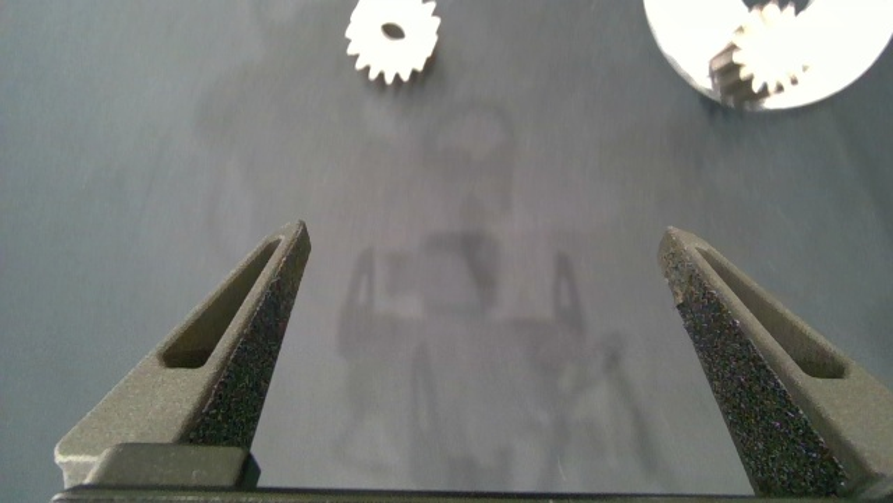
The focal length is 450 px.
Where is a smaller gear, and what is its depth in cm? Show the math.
Position in the image: (392, 30)
Endpoints: (350, 41), (436, 41)
Size in the image = 436 − 350 = 86 px
Physical size ≈ 4.2 cm
Depth = focal length × physical size ÷ size in the image = 450 × 4.2 ÷ 86 = 22.0 cm
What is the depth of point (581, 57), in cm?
24.5
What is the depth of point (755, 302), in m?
0.095
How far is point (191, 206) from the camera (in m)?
0.240
